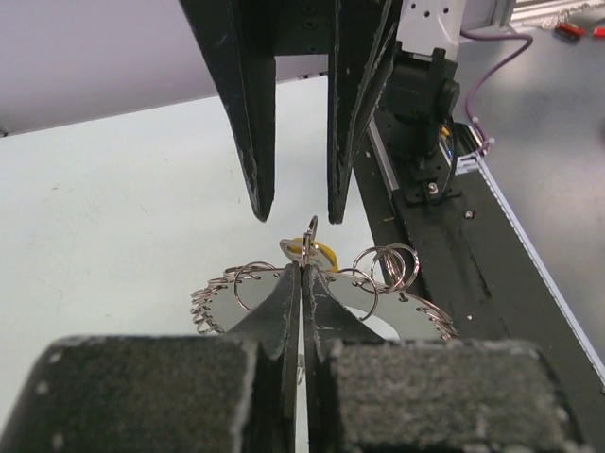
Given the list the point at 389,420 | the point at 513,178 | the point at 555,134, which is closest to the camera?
the point at 389,420

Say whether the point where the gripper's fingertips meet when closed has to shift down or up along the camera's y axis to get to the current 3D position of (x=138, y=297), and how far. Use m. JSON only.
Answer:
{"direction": "down", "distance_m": 0.065}

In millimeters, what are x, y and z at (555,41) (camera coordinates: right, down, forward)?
(440, -332, 644)

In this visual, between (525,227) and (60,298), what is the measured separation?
570 mm

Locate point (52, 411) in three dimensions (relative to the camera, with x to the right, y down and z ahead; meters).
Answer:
(-0.021, 0.015, 0.031)

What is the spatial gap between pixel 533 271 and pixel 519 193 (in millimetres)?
113

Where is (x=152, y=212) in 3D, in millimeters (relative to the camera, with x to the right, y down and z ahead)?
(-219, -24, 527)

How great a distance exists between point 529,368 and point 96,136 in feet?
2.515

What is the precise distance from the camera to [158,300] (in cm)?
43.8

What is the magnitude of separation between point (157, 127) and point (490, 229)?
0.558 meters

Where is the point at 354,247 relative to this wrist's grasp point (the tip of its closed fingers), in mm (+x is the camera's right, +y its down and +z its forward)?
(60, 5, 299)

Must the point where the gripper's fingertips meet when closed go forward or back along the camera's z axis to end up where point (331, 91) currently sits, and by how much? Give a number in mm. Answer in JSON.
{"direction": "back", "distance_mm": 19}

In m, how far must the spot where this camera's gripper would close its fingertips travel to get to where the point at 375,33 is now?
0.090

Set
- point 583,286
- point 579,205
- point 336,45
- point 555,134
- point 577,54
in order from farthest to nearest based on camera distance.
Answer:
point 577,54
point 555,134
point 579,205
point 583,286
point 336,45

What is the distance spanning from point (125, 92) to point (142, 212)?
351 mm

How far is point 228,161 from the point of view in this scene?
1.875 feet

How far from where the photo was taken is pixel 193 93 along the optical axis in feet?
2.488

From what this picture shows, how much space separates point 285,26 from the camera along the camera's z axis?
0.527 feet

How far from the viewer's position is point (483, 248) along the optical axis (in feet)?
1.361

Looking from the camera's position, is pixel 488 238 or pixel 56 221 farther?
pixel 56 221

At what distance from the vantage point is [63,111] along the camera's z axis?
0.750 metres

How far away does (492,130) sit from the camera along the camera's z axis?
0.530 metres

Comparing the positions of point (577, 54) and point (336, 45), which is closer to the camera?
point (336, 45)

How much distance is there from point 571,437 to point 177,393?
33mm

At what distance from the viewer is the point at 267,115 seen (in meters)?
0.158

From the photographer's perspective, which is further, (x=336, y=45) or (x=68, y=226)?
(x=68, y=226)

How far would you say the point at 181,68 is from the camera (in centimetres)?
71.4
